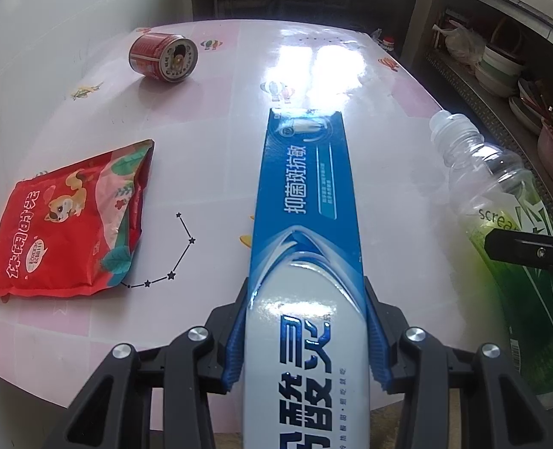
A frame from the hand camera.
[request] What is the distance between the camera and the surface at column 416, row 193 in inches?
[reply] From where the picture was taken, the surface at column 416, row 193 is about 7.8 in away.
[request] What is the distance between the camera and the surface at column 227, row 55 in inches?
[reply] From where the picture was taken, the surface at column 227, row 55 is about 13.1 in away.
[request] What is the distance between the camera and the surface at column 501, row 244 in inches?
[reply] From where the picture was taken, the surface at column 501, row 244 is about 4.1 in away.
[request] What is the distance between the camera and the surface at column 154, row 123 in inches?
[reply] From where the picture was taken, the surface at column 154, row 123 is about 9.5 in away.
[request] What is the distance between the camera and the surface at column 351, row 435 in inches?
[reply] From where the picture was taken, the surface at column 351, row 435 is about 2.4 in away.
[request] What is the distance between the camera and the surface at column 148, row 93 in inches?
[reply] From where the picture was taken, the surface at column 148, row 93 is about 11.0 in away.
